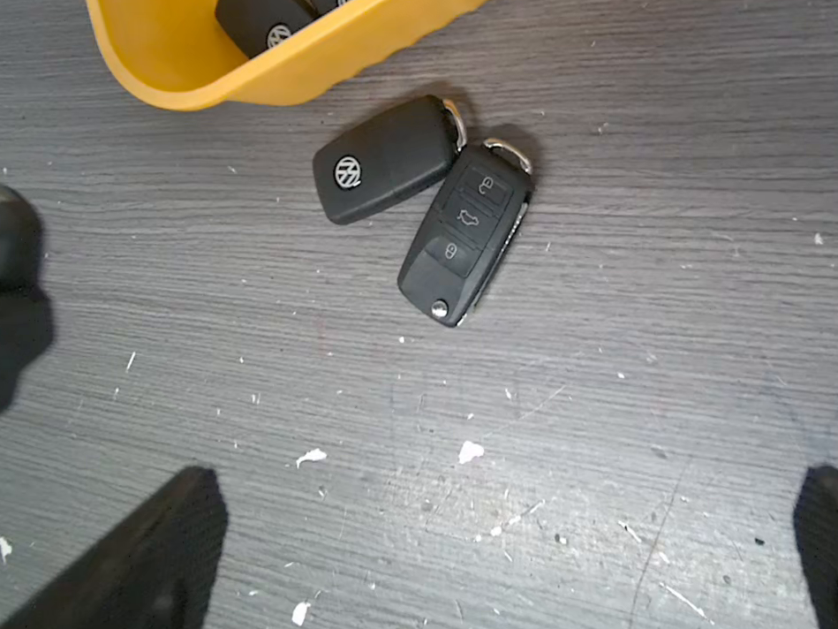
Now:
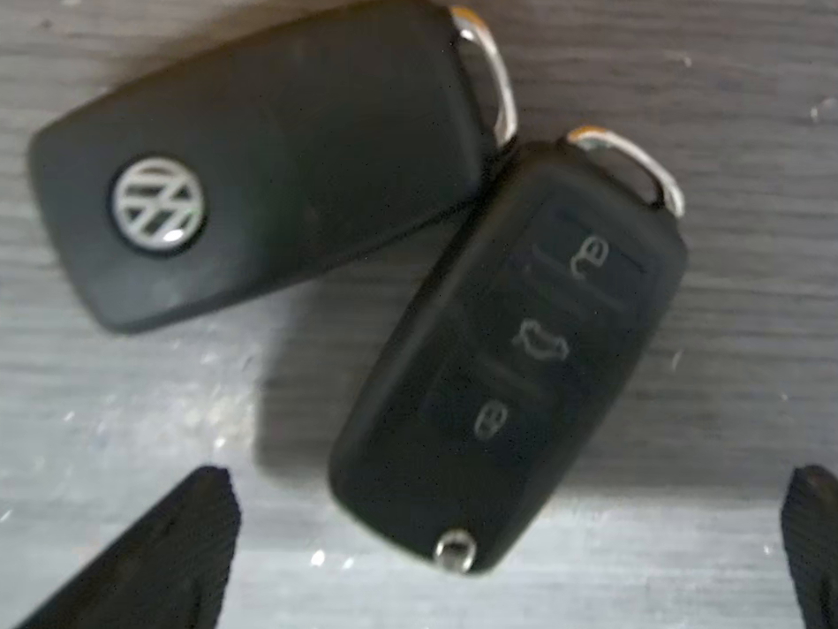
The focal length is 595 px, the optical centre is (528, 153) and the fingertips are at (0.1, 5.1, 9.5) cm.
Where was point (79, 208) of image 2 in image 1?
[325, 175]
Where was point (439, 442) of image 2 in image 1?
[432, 261]
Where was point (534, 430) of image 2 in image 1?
[467, 256]
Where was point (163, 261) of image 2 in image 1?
[349, 192]
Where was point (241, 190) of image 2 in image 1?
[372, 166]
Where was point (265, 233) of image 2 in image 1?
[379, 181]
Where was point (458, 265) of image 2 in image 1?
[439, 191]
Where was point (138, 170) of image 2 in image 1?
[342, 161]
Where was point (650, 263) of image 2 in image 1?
[510, 188]
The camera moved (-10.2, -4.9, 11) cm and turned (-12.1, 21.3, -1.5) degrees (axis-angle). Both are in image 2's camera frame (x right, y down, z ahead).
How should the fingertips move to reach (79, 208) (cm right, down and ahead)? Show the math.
In image 1: (325, 175)
Lens distortion: small
Without the rotation = (325, 175) rotated by (12.1, -21.3, 1.5) degrees = (20, 26)
Disparity in y = 26 - 208 = -182 px
Pixels from centre = 26 - 153 = -127 px
Depth = (focal length · move down - pixels from centre · move ahead) / disparity = (595 · (-4.9) - (-127) · 11) / (-182) = (-2915.5 - (-1397)) / (-182) = -1518.5 / (-182) = 8.3 cm
Right of the camera = (x - centre x) · depth / focal length = (79 - 528) · 8.3 / 595 = -6.3 cm
Down from the camera = (y - centre y) · depth / focal length = (208 - 153) · 8.3 / 595 = 0.8 cm
Offset = (right, down, depth) - fingertips = (-6.3, 0.8, 8.3) - (0.1, 5.1, 9.5) = (-6.4, -4.3, -1.2) cm
Between the fingers? no
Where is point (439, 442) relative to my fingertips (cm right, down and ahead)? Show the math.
In image 1: (432, 261)
Lens distortion: small
Without the rotation = (432, 261) rotated by (12.1, -21.3, 1.5) degrees = (180, 133)
Disparity in y = 133 - 442 = -309 px
Pixels from centre = 133 - 153 = -20 px
Depth = (focal length · move down - pixels from centre · move ahead) / disparity = (595 · (-4.9) - (-20) · 11) / (-309) = (-2915.5 - (-220)) / (-309) = -2695.5 / (-309) = 8.7 cm
Right of the camera ≈ -1.3 cm
Down from the camera ≈ 4.0 cm
Offset = (right, down, depth) - fingertips = (-1.3, 4.0, 8.7) - (0.1, 5.1, 9.5) = (-1.4, -1.1, -0.8) cm
Between the fingers? maybe
